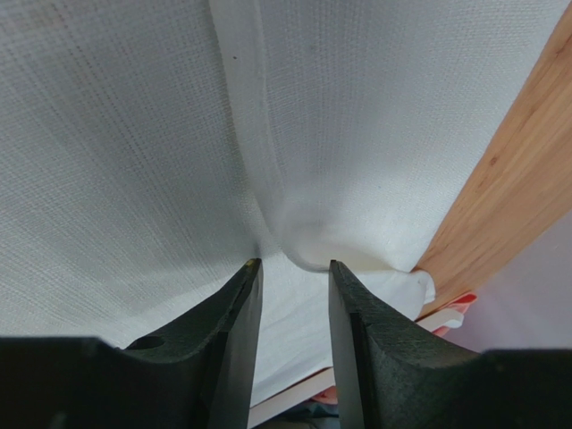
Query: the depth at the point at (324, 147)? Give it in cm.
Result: 11.8 cm or so.
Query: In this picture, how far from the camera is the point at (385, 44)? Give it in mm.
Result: Depth: 95 mm.
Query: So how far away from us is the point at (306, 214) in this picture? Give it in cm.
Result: The camera is 14.6 cm from the point at (306, 214).
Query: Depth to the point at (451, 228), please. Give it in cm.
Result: Estimated at 25.5 cm.
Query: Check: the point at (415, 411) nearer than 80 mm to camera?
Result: yes
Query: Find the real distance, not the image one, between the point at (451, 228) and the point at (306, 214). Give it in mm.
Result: 151 mm or so.
